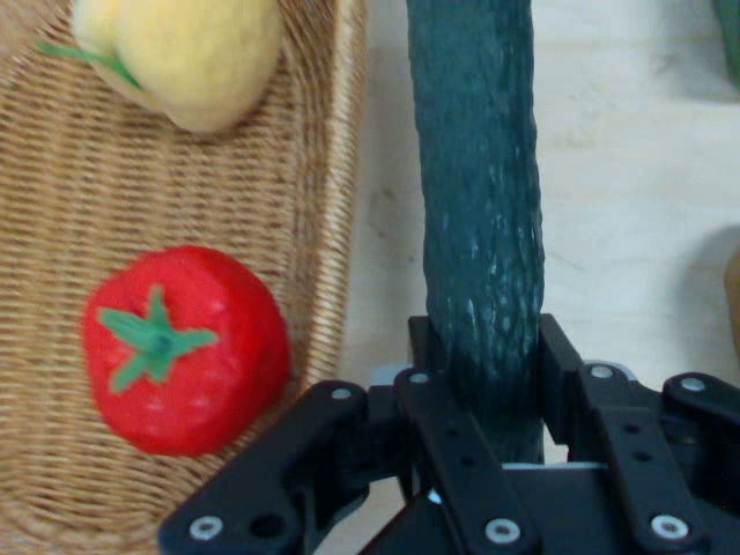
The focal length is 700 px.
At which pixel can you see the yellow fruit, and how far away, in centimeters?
(191, 52), 26.7 centimeters

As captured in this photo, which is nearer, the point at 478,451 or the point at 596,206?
the point at 478,451

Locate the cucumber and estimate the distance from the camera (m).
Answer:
[481,209], 0.176 m

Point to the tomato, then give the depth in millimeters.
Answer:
[186, 347], 253 millimeters

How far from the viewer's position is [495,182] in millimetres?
176

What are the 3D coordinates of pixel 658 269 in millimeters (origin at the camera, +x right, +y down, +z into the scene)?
(118, -3, 289)

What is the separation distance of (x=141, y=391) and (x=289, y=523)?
16.4 centimetres

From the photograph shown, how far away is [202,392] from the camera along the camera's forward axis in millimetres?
253

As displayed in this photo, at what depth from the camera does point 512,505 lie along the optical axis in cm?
9.9

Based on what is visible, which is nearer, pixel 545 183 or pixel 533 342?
pixel 533 342

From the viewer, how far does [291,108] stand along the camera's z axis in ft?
1.08

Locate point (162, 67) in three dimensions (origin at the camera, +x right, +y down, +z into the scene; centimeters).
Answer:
(-7.9, -7.9, 26.7)

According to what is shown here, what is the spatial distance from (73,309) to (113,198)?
56 mm

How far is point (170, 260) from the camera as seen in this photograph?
0.850ft

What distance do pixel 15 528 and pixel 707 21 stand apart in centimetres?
37.7

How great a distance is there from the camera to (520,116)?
7.03 inches

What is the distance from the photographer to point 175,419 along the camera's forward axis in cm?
25.3

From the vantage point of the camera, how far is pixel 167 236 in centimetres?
33.2

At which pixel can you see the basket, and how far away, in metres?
(93, 174), 0.343 metres

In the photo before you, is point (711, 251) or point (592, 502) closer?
point (592, 502)

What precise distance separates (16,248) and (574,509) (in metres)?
0.31
